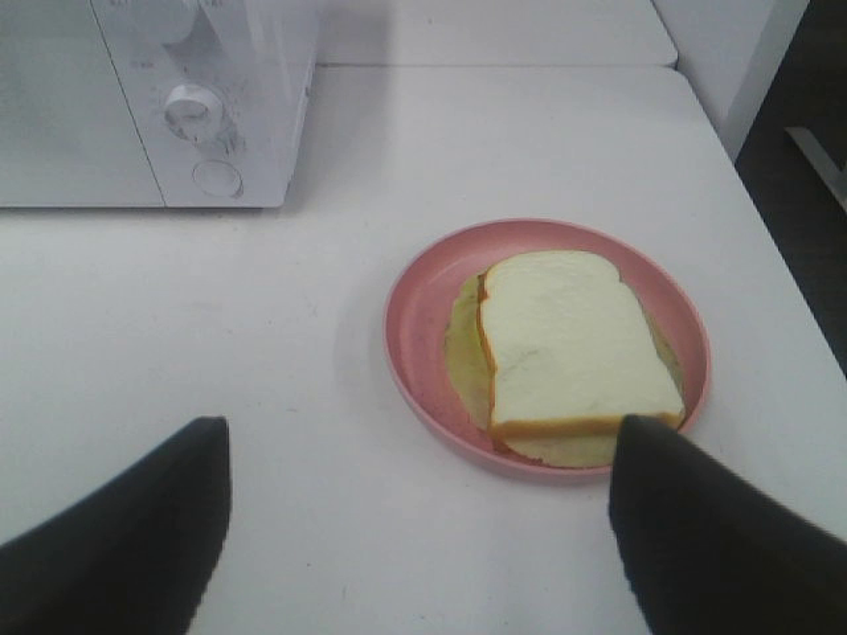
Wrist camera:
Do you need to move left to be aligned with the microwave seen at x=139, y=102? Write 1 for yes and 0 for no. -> 1
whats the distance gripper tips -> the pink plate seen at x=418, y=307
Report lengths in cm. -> About 34.2 centimetres
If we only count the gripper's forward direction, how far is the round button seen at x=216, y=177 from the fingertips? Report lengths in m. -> About 0.399 metres
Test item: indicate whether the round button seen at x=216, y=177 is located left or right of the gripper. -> Left
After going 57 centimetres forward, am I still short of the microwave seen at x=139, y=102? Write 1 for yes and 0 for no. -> 0
